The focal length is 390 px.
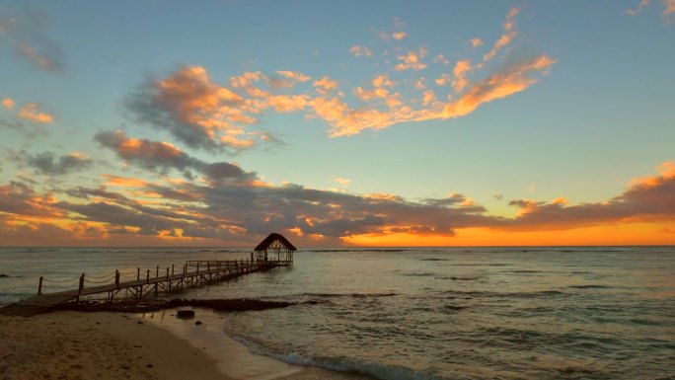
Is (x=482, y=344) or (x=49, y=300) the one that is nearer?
(x=482, y=344)

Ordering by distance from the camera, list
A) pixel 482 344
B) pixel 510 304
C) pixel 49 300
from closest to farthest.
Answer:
1. pixel 482 344
2. pixel 49 300
3. pixel 510 304

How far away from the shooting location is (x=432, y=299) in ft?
109

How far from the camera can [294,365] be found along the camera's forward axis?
14.1 m

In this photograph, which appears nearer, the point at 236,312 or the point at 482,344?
the point at 482,344

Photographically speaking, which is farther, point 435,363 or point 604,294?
point 604,294

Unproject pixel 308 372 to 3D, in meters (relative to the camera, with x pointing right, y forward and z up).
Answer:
(-0.98, 13.27, -6.15)

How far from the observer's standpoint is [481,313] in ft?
86.0

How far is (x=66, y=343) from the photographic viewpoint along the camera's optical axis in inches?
526

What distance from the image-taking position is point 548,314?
2598 centimetres

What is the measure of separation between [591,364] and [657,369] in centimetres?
216

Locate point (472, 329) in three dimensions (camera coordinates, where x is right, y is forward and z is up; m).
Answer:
(7.27, 21.23, -7.51)

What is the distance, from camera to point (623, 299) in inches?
1265

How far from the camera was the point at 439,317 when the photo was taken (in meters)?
24.6

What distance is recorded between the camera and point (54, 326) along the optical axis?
16.5 meters

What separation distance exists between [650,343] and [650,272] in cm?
5177

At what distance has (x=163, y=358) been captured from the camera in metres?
13.4

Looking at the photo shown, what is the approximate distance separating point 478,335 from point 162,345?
14646mm

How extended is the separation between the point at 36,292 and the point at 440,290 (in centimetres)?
3729

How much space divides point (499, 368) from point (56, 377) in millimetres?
13943

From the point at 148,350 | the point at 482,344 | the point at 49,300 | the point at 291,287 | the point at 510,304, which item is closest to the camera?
the point at 148,350

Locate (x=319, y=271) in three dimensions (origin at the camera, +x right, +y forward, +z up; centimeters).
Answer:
(-315, 6800, -1415)

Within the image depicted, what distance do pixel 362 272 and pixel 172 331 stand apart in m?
49.5
